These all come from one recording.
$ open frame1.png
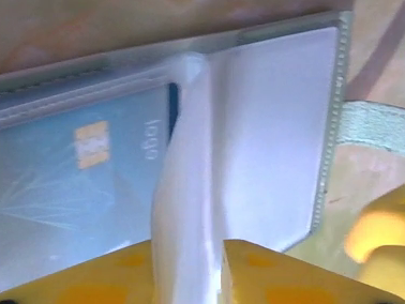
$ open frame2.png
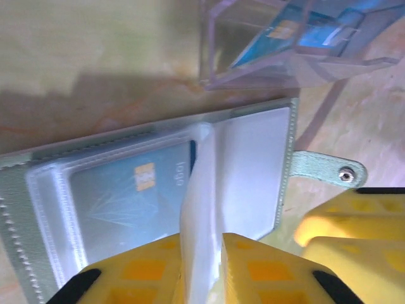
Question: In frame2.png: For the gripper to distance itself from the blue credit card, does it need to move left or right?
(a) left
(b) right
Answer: b

